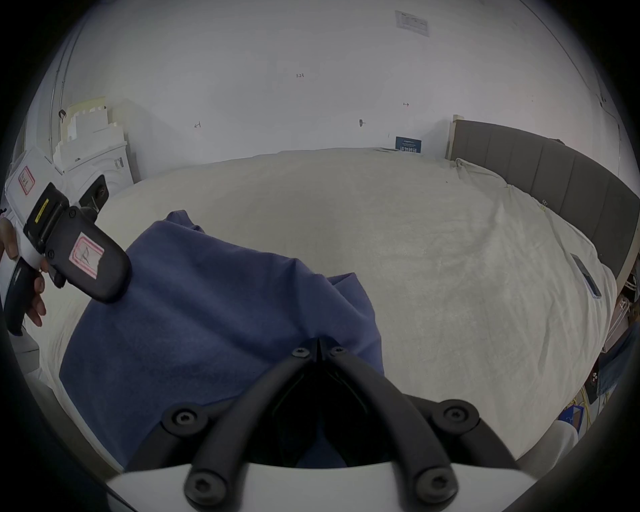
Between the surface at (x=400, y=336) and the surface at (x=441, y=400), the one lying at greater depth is the surface at (x=400, y=336).
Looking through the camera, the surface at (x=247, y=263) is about 4.8 in away.
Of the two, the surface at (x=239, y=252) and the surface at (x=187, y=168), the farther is the surface at (x=187, y=168).
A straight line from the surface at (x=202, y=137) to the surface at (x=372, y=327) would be 52.0 in long.
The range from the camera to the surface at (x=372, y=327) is 4.3 in.
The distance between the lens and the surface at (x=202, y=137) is 34.5 in.
